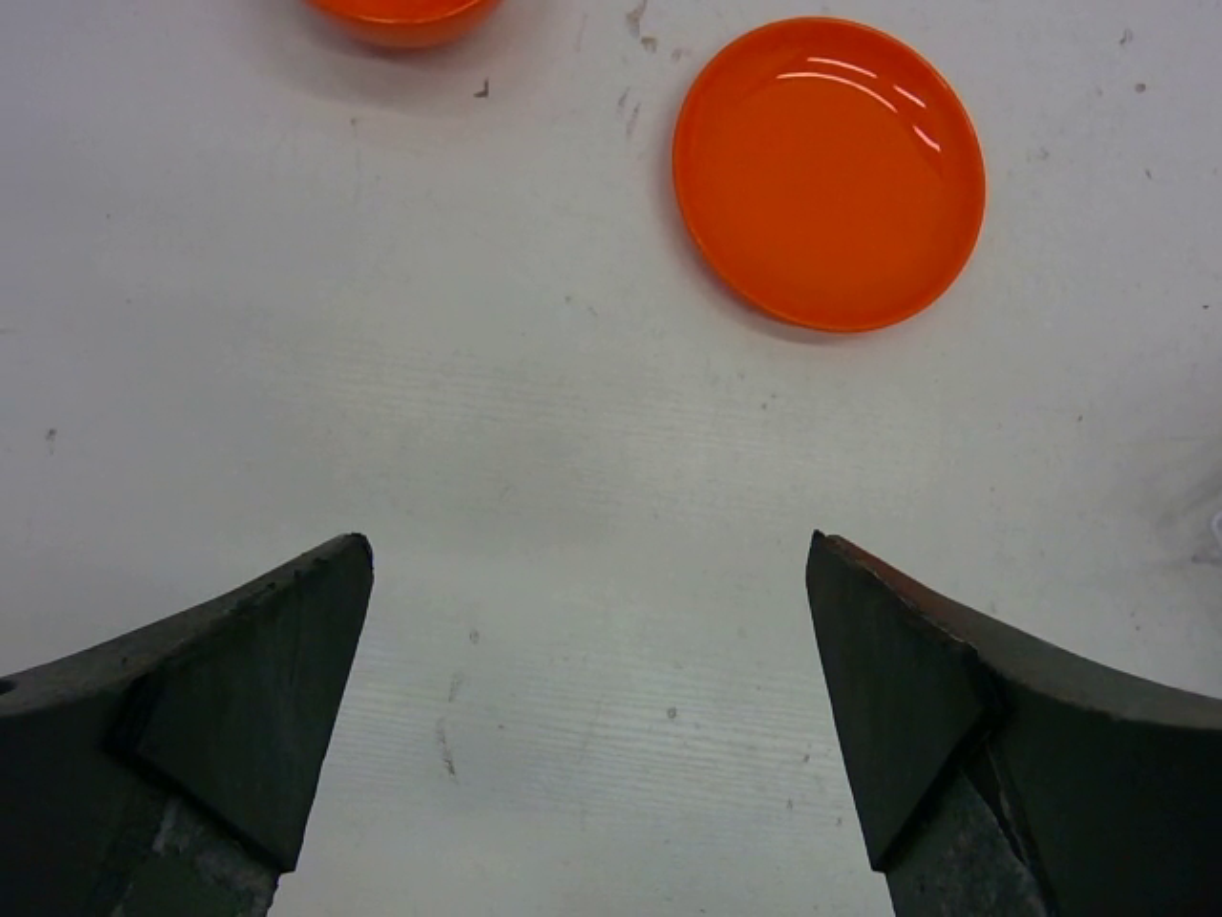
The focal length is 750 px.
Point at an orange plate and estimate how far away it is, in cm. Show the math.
Location: (829, 163)
Endpoints: (674, 174), (984, 174)
Apparent size = 984 - 674 = 310 px
True size ~ 15.1 cm
Depth = focal length * true size / apparent size = 750 * 15.1 / 310 = 36.5 cm
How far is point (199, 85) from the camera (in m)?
0.322
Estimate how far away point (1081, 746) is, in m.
0.062
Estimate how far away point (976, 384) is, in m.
0.359
